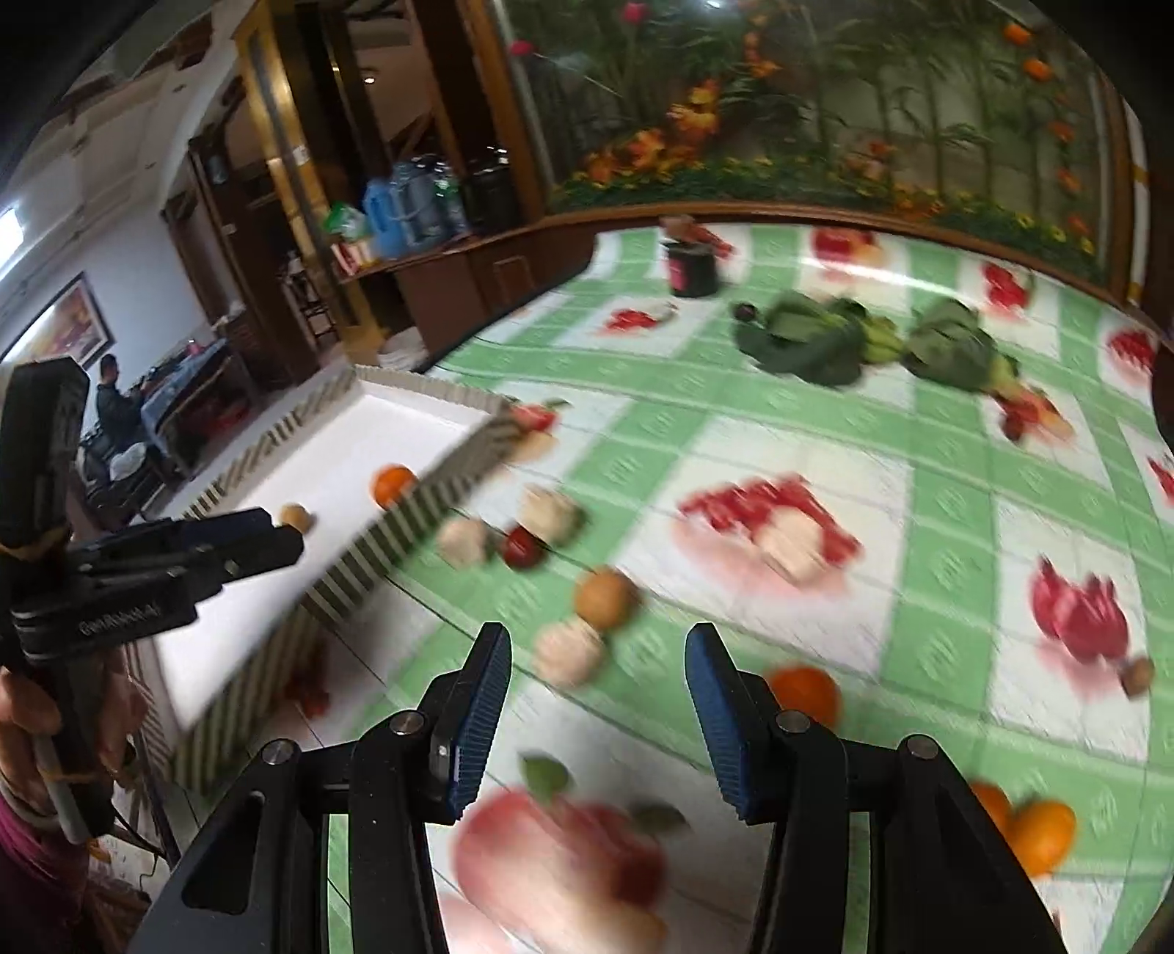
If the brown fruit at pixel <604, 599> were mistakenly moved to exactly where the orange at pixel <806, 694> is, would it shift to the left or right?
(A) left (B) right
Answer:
B
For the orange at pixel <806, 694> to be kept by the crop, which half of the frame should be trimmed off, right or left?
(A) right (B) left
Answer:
B
